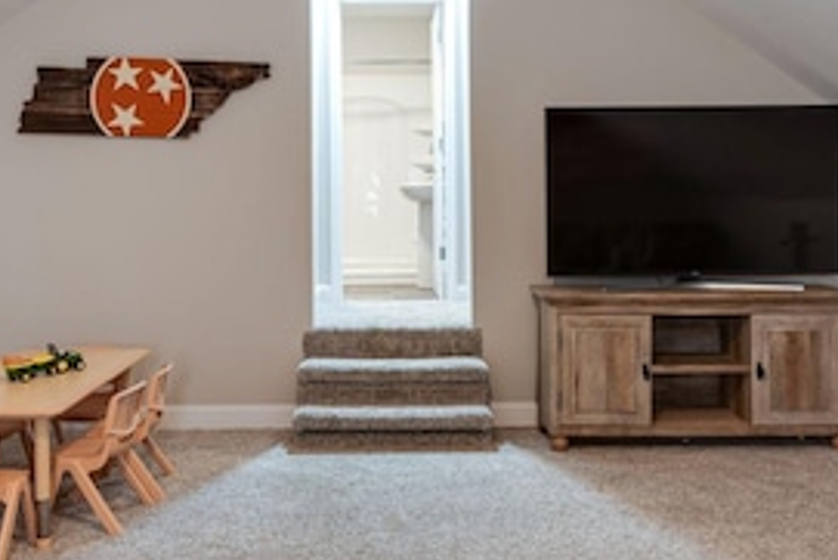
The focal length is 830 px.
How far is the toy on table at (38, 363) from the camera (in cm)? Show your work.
Edges: (3, 369), (82, 353)
Actual size: about 31.9 cm
Size in the image = sqrt((82 - 3)^2 + (369 - 353)^2) = 81 px
Distance = focal length * actual size / size in the image = 830 * 31.9 / 81 = 326.9 cm
